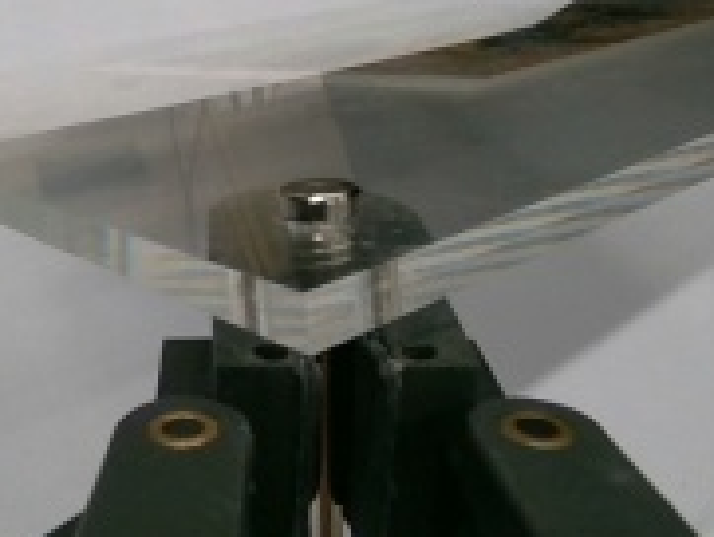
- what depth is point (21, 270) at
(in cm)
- 21.4 cm
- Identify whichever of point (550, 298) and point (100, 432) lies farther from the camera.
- point (550, 298)
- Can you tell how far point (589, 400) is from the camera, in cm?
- 24.0 cm
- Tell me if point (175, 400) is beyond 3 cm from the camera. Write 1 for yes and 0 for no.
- 1
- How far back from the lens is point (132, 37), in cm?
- 32.4 cm
